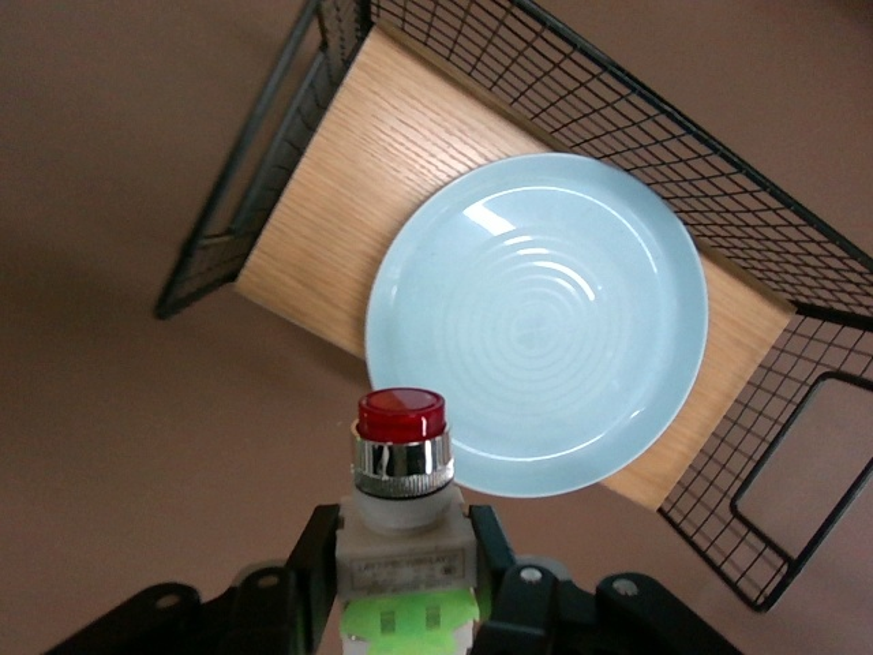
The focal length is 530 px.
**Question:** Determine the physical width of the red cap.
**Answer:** The real width of the red cap is roughly 0.022 m.

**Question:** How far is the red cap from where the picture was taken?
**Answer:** Seen from the camera, the red cap lies at a depth of 0.133 m.

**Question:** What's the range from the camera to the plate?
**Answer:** The plate has a depth from the camera of 0.288 m.

